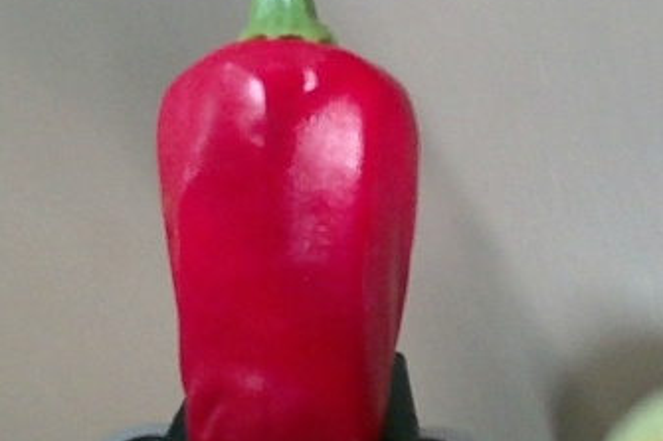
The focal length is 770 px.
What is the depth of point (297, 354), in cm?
10.6
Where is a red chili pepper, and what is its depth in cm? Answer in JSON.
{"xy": [287, 137], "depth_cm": 10.3}
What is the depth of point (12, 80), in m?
0.311
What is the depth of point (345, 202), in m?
0.103
